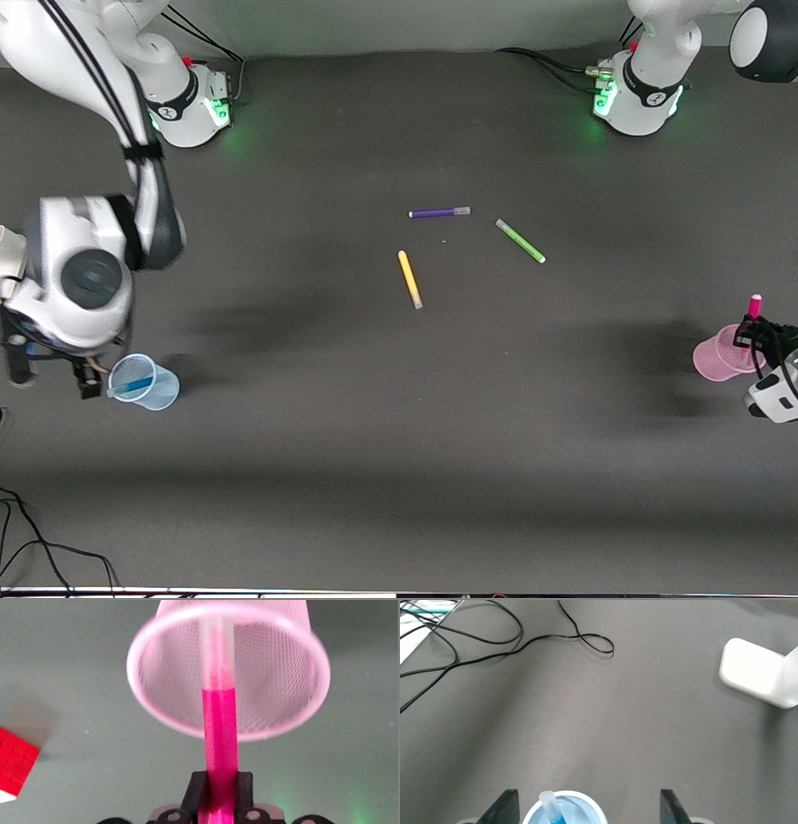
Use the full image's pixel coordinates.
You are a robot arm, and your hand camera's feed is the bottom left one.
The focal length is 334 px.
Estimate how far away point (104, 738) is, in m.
0.37
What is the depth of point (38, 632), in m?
0.26
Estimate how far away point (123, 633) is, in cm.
25.7
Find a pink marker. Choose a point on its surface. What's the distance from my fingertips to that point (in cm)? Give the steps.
Where the fingertips would meet: pixel (222, 805), depth ~ 16.4 cm
Pink marker: pixel (220, 745), depth ~ 14.4 cm
Forward = object depth - fingertip depth = 14.4 - 16.4 = -2.0 cm
Right of the fingertips ~ 0.0 cm
Down from the fingertips ~ -3.4 cm
Total distance = sqrt(forward**2 + right**2 + down**2) = sqrt((-2.0)**2 + 0.0**2 + (-3.4)**2) = 3.9 cm
